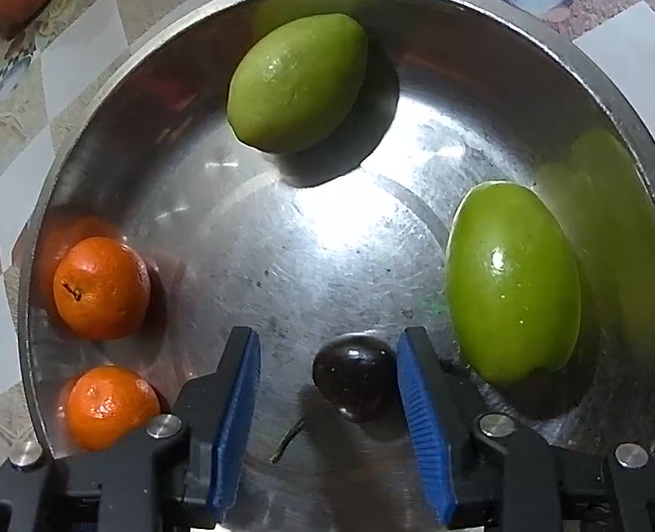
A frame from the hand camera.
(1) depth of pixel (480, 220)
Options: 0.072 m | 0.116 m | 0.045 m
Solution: 0.116 m
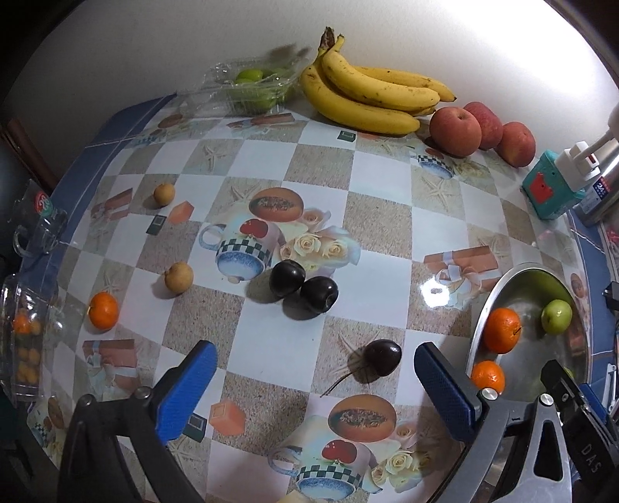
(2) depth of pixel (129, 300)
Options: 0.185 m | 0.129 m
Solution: 0.185 m
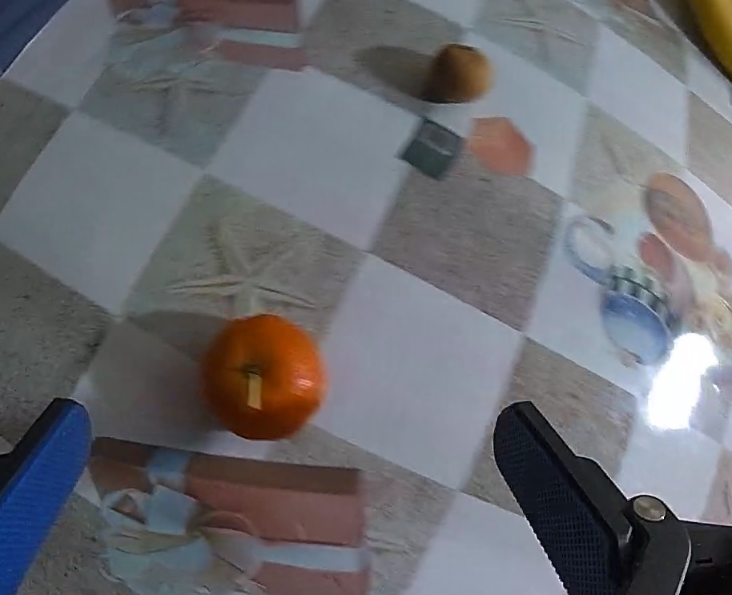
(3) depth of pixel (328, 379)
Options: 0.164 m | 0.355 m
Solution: 0.164 m
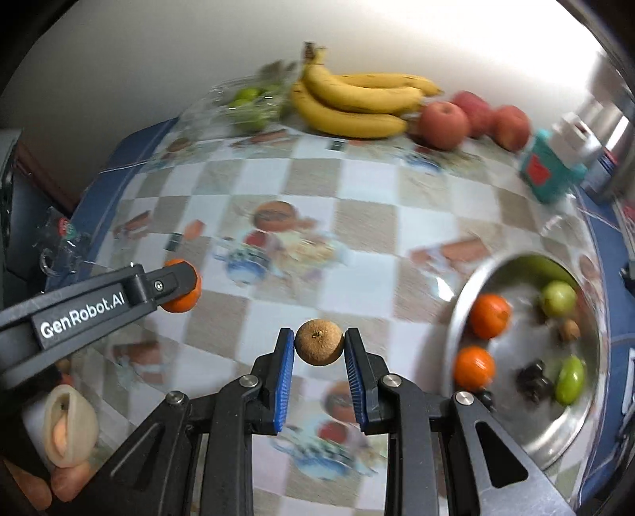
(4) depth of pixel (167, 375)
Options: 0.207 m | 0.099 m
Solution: 0.207 m
